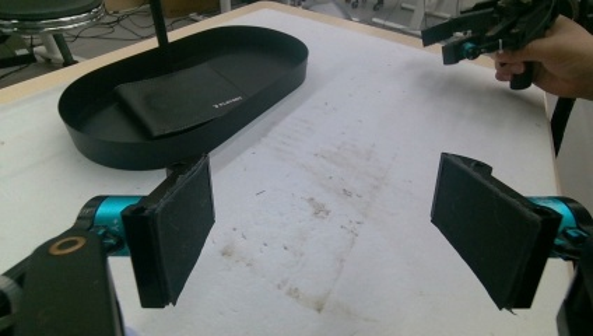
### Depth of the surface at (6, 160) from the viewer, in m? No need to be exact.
around 0.25 m

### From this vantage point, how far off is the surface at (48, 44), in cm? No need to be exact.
around 156 cm

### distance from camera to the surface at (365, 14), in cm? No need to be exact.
around 261 cm

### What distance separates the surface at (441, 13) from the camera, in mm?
around 2699 mm

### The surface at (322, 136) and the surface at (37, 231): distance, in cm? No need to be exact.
around 24 cm

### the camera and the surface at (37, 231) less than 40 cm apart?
yes

